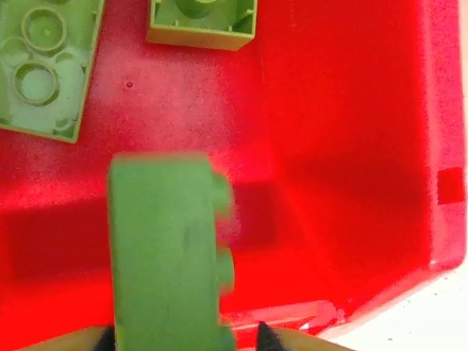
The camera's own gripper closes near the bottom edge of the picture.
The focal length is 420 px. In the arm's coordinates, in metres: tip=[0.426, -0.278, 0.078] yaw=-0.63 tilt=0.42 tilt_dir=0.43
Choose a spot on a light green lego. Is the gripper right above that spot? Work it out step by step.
Light green lego: at (166, 303)
Going straight down, the gripper lands at: (187, 348)
Gap right in the picture ≈ -0.007 m
Gap up in the picture ≈ 0.018 m
Picture right, in the arm's axes = (cos(yaw), sin(yaw)) = (cos(-0.63), sin(-0.63)) = (0.808, -0.589)
Picture up, in the arm's axes = (-sin(yaw), cos(yaw)) = (0.589, 0.808)
Move = gap right × picture right + gap up × picture up = -0.007 × (0.808, -0.589) + 0.018 × (0.589, 0.808) = (0.005, 0.019) m
New position = tip + move = (0.426, -0.278) + (0.005, 0.019) = (0.431, -0.259) m
Distance to move = √(0.005² + 0.019²) = 0.01965 m
Lined up (within 0.02 m)? 0.01965 < 0.02, so yes
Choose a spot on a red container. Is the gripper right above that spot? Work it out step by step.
Red container: at (341, 101)
Going straight down, the gripper lands at: (187, 348)
Gap right in the picture ≈ 0.043 m
Gap up in the picture ≈ 0.056 m
Picture right, in the arm's axes = (cos(yaw), sin(yaw)) = (cos(-0.63), sin(-0.63)) = (0.808, -0.589)
Picture up, in the arm's axes = (-sin(yaw), cos(yaw)) = (0.589, 0.808)
Move = gap right × picture right + gap up × picture up = 0.043 × (0.808, -0.589) + 0.056 × (0.589, 0.808) = (0.068, 0.020) m
New position = tip + move = (0.426, -0.278) + (0.068, 0.020) = (0.494, -0.258) m
Distance to move = √(0.068² + 0.020²) = 0.071 m
Lined up (within 0.02 m)? 0.071 ≥ 0.02, so no
